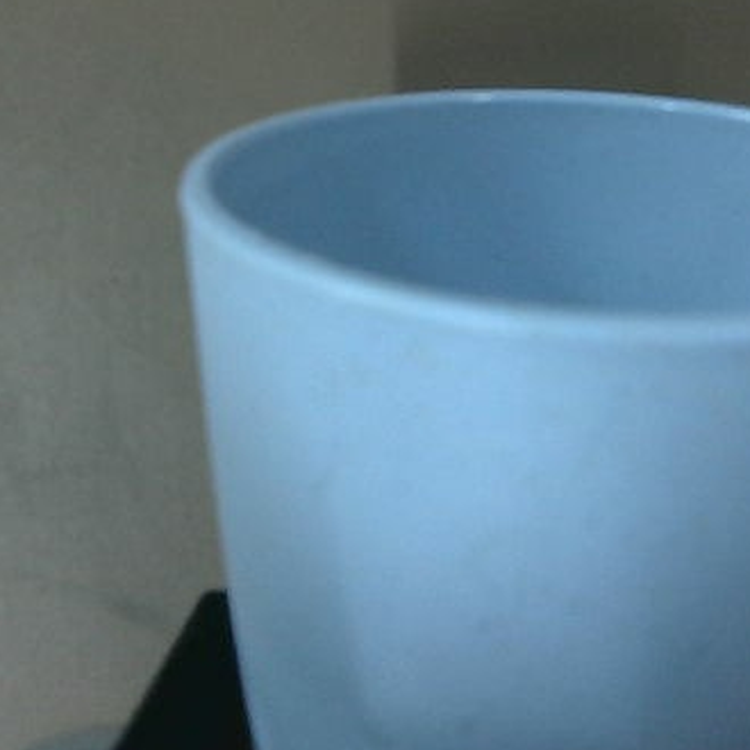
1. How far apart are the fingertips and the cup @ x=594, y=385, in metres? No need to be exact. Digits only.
0.08
